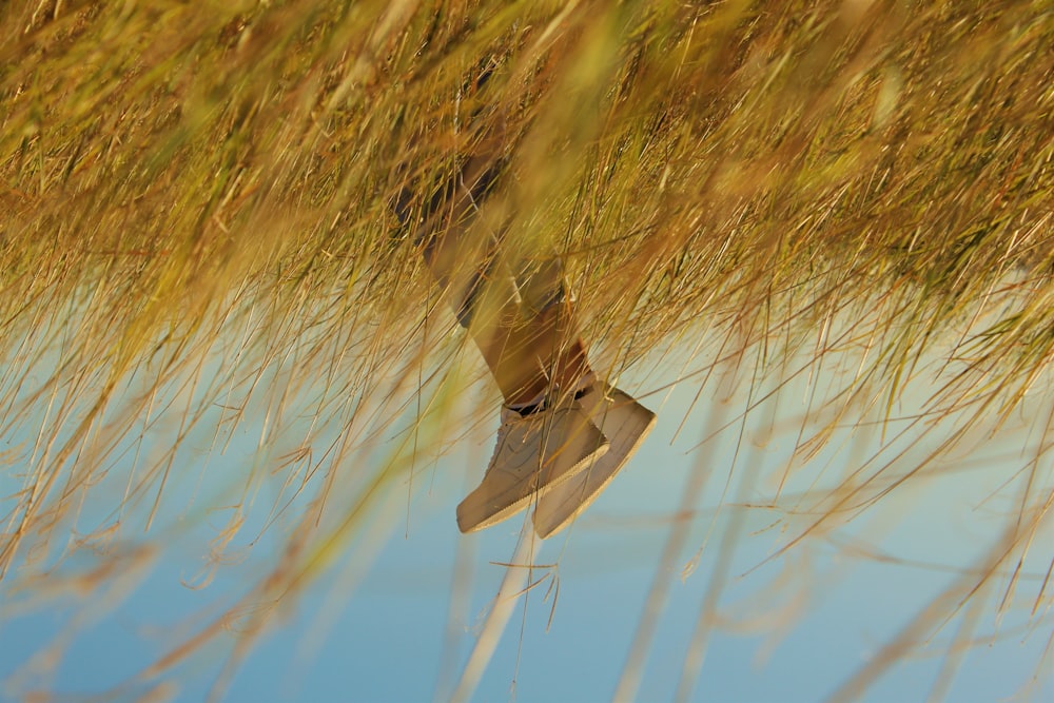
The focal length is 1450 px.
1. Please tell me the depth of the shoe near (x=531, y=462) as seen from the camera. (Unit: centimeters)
about 231.0 cm
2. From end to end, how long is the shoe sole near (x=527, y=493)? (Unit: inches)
about 10.9 in
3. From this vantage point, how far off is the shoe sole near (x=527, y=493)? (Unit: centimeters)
about 222.5 cm
